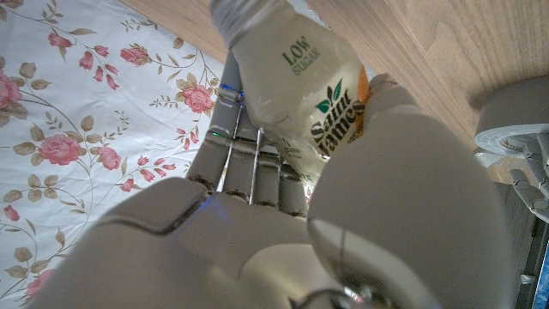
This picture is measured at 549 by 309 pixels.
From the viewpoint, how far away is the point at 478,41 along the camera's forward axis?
18.4 cm

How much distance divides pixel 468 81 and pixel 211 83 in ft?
1.398

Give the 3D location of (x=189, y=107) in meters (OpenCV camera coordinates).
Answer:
(-0.177, -0.103, 0.410)

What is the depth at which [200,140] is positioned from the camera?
42.9cm

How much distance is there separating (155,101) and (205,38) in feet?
0.502

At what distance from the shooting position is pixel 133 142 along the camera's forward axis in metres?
0.374

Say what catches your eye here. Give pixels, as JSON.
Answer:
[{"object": "tape roll", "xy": [510, 120]}]

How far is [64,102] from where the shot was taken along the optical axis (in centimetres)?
31.7

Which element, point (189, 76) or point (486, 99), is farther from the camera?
point (189, 76)

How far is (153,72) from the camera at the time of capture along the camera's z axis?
0.372m

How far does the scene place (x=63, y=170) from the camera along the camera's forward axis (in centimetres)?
32.9

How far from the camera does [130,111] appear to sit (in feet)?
1.196

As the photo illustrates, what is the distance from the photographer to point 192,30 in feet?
1.082

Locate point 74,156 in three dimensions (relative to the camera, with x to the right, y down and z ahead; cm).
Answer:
(-34.6, -0.4, 33.4)

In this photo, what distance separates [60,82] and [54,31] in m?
0.073

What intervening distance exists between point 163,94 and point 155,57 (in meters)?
0.065

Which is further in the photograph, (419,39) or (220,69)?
(220,69)

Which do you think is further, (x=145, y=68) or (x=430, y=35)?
(x=145, y=68)
